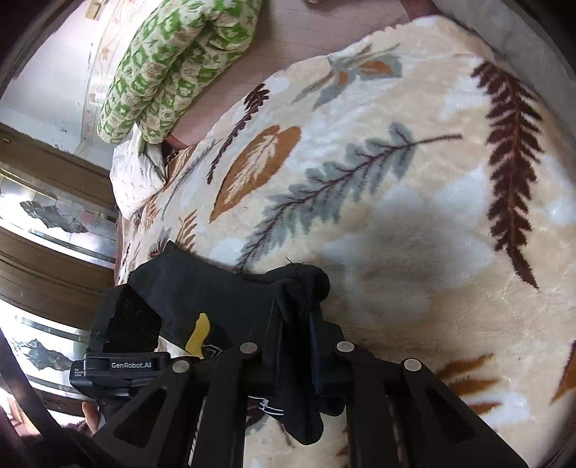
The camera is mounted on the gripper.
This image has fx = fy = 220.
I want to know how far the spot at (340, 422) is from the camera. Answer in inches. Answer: 4.4 inches
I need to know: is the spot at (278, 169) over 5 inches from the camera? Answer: yes
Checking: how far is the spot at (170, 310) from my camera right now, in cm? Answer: 29.1 centimeters
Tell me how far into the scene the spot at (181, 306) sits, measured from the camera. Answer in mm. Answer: 272 millimeters
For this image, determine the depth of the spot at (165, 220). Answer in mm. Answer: 464 millimeters
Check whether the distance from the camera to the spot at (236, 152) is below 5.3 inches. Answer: no
